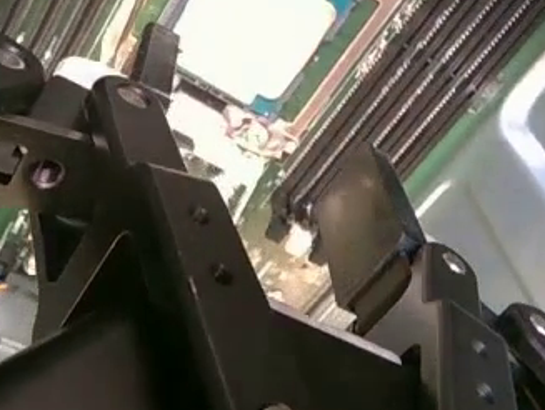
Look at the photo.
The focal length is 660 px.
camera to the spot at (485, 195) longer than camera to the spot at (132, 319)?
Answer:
Yep.
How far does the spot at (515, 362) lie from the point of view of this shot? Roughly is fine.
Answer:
11 cm or so.
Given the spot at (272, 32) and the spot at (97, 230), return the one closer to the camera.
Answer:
Going with the spot at (97, 230).
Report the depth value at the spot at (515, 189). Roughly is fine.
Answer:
21 cm or so.
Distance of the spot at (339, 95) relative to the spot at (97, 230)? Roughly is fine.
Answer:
Close to 14 cm.
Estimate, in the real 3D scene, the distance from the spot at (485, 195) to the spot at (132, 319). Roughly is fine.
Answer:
17 cm or so.
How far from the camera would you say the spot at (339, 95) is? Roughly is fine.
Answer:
The camera is 23 cm from the spot at (339, 95).
